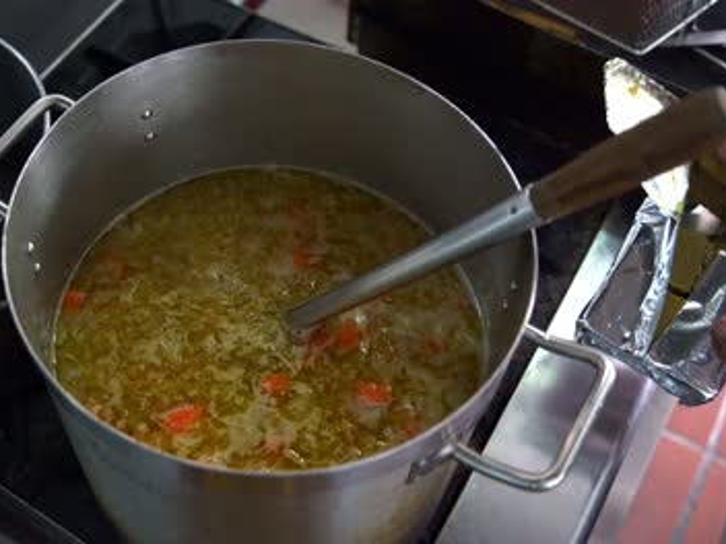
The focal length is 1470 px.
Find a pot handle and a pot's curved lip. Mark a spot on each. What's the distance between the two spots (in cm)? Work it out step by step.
Pot handle: pixel (574, 431), depth ≈ 100.7 cm
Pot's curved lip: pixel (279, 472), depth ≈ 96.8 cm
Difference in the image plane ≈ 20.4 cm
Depth difference = 100.7 − 96.8 = 3.9 cm
Straight-line distance = √(difference in the image plane² + depth difference²) = √(20.4² + 3.9²) = 20.8 cm
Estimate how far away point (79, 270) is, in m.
1.346
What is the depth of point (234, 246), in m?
1.349
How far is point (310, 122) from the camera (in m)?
1.339
